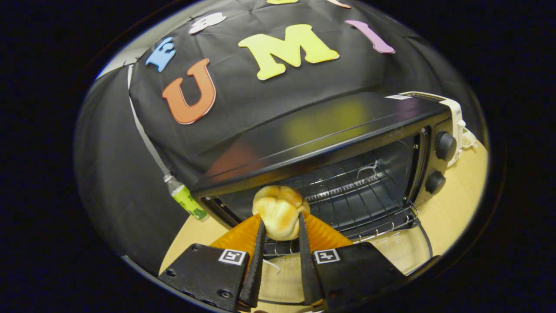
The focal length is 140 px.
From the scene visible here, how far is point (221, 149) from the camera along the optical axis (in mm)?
542

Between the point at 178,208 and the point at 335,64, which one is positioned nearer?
the point at 335,64

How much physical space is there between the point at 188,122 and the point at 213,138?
0.513 feet

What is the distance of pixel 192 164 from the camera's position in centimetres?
59.4

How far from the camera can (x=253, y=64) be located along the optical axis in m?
0.407

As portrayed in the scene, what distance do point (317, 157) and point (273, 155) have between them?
0.042m

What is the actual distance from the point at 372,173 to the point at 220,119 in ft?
1.744

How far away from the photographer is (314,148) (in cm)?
10.5

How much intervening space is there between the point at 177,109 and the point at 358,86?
2.524ft

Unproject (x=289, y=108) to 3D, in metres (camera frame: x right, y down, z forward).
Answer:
(0.025, -0.215, 0.457)

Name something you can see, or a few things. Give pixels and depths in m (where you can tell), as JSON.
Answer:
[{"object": "bread roll", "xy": [279, 212], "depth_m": 0.124}, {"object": "wire rack", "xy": [360, 200]}, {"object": "open toaster oven", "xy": [330, 121]}]

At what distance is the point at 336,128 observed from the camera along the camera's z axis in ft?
0.397

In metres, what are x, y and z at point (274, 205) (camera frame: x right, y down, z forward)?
(-0.007, 0.047, 0.130)

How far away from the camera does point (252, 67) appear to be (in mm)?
412

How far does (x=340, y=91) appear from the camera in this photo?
1.365ft

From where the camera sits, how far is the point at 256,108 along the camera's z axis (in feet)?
1.539

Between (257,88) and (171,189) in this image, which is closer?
(171,189)

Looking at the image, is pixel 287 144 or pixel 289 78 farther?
pixel 289 78
